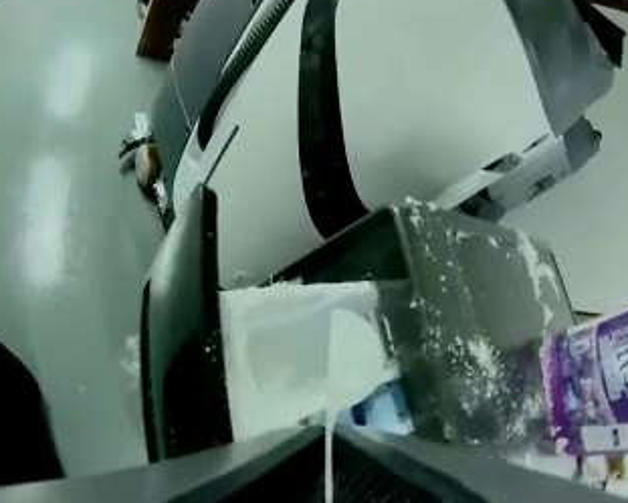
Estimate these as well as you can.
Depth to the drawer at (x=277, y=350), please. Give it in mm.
Approximately 142 millimetres.
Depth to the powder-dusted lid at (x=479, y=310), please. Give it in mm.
Approximately 192 millimetres.
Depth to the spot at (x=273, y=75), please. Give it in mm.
Approximately 426 millimetres.
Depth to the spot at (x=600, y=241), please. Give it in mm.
Approximately 1016 millimetres.
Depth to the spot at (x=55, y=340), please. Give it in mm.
Approximately 590 millimetres.
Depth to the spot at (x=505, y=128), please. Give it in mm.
Approximately 346 millimetres.
